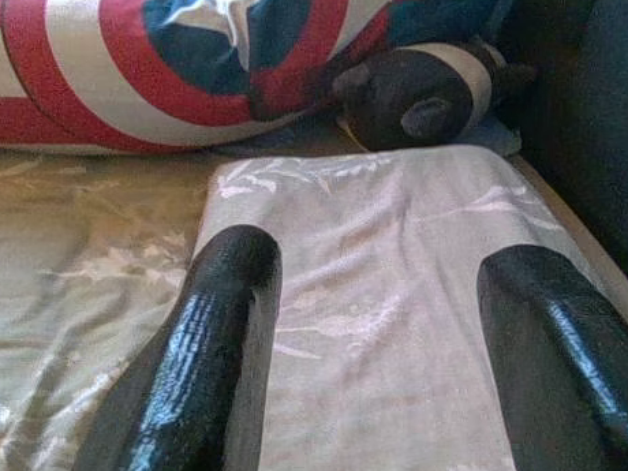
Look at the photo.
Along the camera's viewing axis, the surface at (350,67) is 71.7 cm out.
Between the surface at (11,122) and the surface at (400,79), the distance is 46.5 cm.
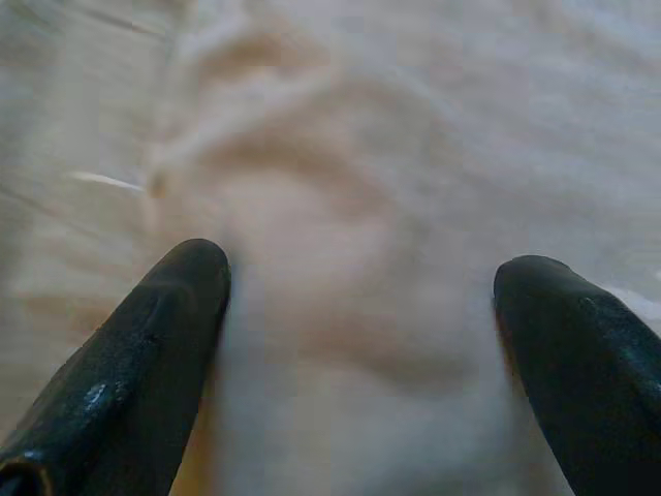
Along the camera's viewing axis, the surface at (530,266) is 9.0 cm out.
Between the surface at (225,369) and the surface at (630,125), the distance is 12.2 cm.
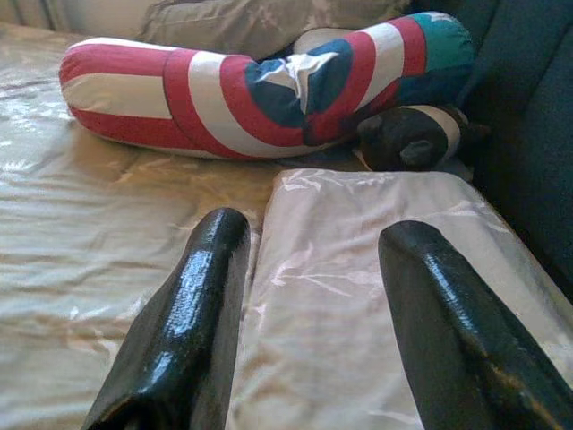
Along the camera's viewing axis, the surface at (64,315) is 45.1 cm out.
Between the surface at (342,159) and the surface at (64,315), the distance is 59.6 cm.
